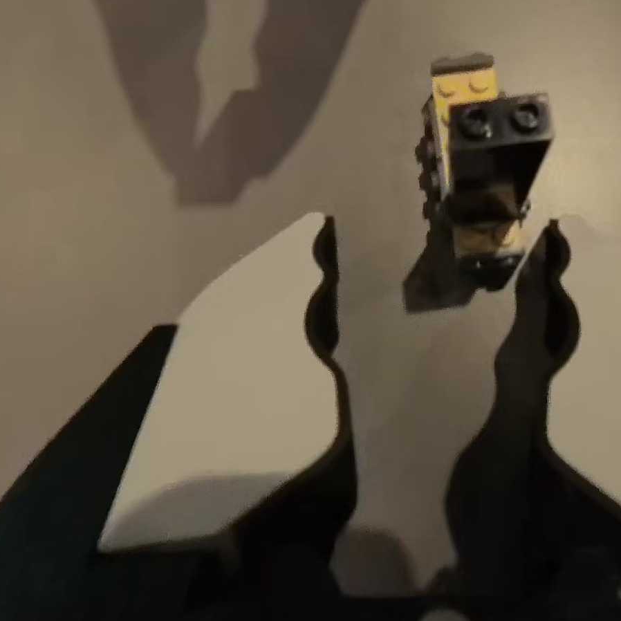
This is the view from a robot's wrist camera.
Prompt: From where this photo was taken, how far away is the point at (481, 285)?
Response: 138 millimetres

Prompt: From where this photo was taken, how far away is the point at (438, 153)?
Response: 140 millimetres

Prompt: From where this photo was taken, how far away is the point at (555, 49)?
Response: 138 millimetres

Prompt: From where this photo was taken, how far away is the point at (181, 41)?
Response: 165 millimetres

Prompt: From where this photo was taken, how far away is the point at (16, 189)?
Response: 172 millimetres

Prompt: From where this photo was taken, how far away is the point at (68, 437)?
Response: 84 millimetres

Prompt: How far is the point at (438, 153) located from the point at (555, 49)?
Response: 46 millimetres

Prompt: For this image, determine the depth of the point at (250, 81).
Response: 159 millimetres

